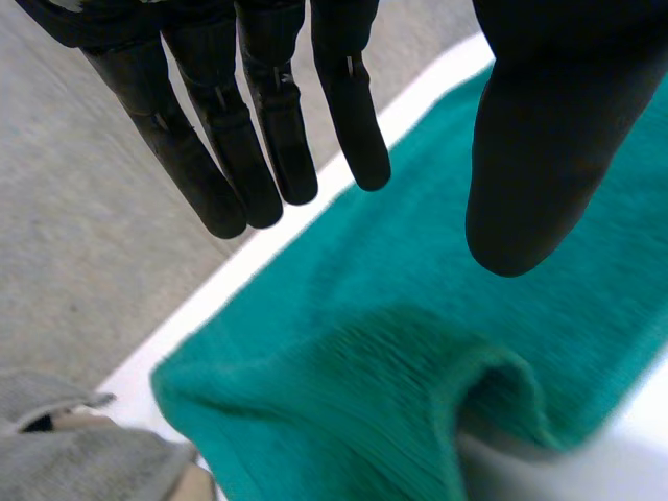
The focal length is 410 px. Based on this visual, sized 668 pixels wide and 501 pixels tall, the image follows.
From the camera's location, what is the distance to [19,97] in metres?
0.508

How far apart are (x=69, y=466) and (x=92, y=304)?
42.8 centimetres

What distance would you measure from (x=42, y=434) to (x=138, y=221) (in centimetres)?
43.8

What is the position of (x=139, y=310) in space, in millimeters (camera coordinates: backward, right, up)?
(-637, -305, -88)

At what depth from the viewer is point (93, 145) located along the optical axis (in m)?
0.568

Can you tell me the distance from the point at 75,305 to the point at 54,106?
270mm

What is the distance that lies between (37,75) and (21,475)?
51.0cm

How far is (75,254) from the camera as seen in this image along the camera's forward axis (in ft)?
1.869

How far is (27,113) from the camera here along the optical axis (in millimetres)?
515

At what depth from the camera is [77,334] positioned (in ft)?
1.910

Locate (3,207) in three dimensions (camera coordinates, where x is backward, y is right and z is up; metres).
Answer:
(-0.504, -0.411, 0.058)

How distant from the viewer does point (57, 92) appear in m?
0.533

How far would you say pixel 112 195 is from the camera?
59.3cm

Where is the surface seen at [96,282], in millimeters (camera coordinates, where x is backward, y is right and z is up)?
(-592, -347, -41)

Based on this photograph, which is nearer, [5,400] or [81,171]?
[5,400]

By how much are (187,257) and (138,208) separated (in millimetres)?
108

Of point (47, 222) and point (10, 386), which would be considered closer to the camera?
point (10, 386)

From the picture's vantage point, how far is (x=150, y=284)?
0.641 metres

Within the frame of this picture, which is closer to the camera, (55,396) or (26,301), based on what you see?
(55,396)

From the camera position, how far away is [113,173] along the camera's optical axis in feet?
1.928

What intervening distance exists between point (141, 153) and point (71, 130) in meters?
0.090
